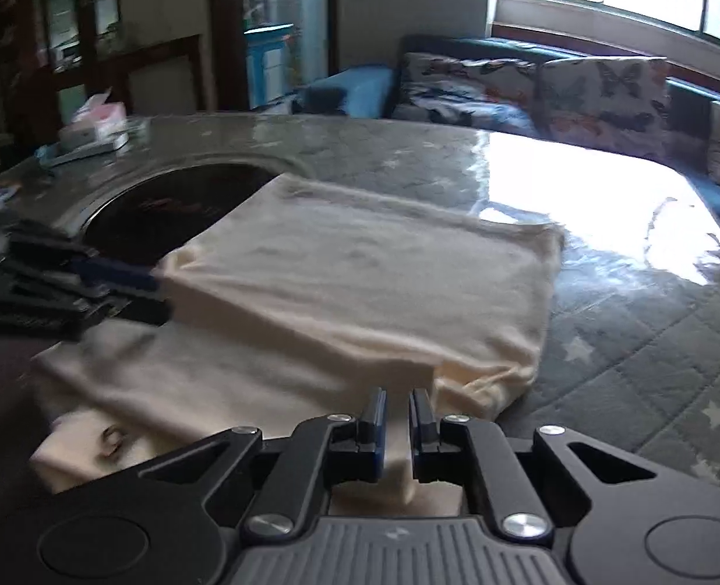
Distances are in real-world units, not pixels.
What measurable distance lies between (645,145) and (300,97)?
4.671 ft

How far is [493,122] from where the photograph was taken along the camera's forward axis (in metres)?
1.534

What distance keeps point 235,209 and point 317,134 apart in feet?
0.798

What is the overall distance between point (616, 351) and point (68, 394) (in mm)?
332

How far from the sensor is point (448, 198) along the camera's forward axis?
0.398 meters

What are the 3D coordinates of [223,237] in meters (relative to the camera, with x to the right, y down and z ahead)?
(-0.114, -0.045, 0.346)

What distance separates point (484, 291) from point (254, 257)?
16.7 cm

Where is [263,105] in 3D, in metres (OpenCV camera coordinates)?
(-0.794, -1.482, 3.171)

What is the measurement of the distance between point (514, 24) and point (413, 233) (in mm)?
2467

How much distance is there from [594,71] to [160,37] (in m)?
2.461

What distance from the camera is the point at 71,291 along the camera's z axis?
7.09 inches

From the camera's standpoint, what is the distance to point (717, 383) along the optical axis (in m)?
0.198

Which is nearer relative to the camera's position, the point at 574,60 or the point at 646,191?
the point at 646,191

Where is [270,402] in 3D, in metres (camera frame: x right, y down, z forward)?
(-0.044, 0.053, 0.201)

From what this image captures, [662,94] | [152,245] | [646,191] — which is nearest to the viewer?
[152,245]

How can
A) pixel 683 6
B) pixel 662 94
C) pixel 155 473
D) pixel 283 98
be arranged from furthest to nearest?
pixel 283 98
pixel 683 6
pixel 662 94
pixel 155 473

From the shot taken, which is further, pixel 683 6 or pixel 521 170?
pixel 683 6

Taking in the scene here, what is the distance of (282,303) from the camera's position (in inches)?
10.71

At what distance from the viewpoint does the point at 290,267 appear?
304mm

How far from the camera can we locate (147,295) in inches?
9.02

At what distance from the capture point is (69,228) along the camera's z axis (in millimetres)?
395

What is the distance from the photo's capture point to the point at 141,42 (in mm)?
2212

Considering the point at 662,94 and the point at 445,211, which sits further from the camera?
the point at 662,94
